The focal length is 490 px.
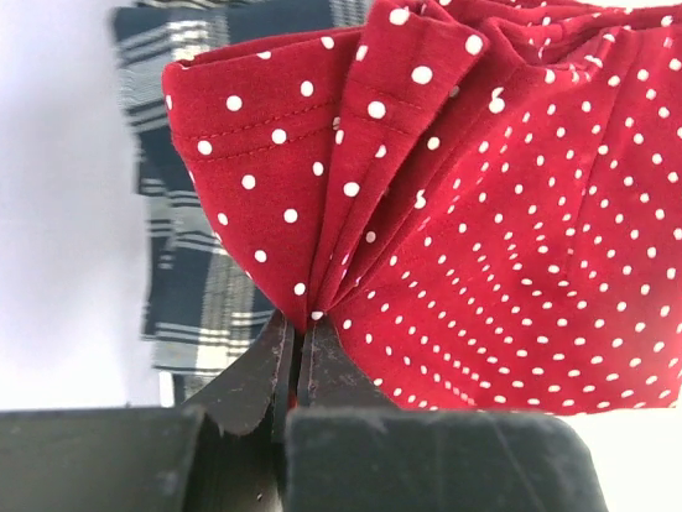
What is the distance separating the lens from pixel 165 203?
10.72 inches

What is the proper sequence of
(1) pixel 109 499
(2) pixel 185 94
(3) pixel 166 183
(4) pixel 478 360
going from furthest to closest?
(3) pixel 166 183 > (4) pixel 478 360 > (2) pixel 185 94 > (1) pixel 109 499

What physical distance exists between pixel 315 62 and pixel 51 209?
8.97 inches

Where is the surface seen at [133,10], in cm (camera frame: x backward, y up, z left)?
(-19.3, 9.9, 8.4)

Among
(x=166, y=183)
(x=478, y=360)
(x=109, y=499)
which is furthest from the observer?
(x=166, y=183)

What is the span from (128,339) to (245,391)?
0.305 m

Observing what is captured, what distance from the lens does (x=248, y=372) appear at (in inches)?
3.66

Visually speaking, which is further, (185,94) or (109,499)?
(185,94)

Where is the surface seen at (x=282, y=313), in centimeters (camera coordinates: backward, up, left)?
(-12.7, -1.5, 1.5)

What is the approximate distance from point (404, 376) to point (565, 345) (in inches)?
2.73

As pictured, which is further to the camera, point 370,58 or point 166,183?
point 166,183

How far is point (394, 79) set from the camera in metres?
0.115

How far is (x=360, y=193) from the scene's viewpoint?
120 millimetres

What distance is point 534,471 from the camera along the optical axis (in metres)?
0.031

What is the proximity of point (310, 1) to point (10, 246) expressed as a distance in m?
0.200

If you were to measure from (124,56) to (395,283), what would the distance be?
14.5 centimetres

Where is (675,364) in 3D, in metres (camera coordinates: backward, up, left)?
(-0.194, -0.043, -0.132)

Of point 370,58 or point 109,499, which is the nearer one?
point 109,499

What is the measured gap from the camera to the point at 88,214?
297mm

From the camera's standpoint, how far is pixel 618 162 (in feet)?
0.583

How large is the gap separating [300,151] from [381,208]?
0.089 feet

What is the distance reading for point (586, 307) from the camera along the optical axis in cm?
18.8

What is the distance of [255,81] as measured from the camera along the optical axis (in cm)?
11.1
